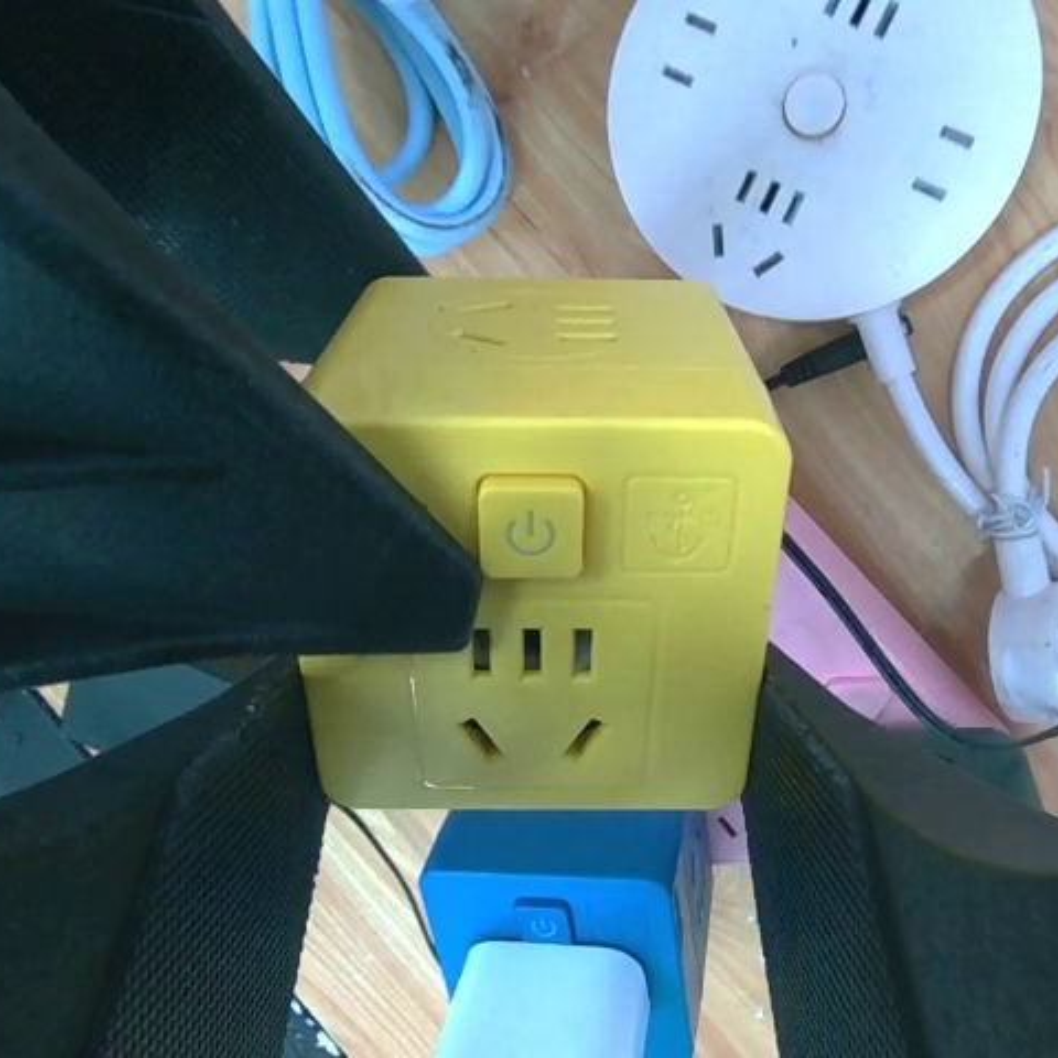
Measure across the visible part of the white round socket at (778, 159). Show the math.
Real size ≈ 9.6 cm
Opposite edges: (613, 159), (1026, 159)
Size in the image = 1026 − 613 = 413 px
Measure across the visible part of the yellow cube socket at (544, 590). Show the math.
Real size ≈ 7.4 cm
Opposite edges: (542, 805), (548, 283)
Size in the image = √((548 − 542)² + (805 − 283)²) = 522 px
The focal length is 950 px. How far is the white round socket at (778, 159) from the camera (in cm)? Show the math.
Depth = focal length × real size / size in the image = 950 × 9.6 / 413 = 22.1 cm
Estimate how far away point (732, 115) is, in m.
0.228
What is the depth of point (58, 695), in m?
0.353
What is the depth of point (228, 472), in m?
0.090
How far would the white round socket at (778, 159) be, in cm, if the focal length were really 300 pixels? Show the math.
Depth = focal length × real size / size in the image = 300 × 9.6 / 413 = 7.0 cm
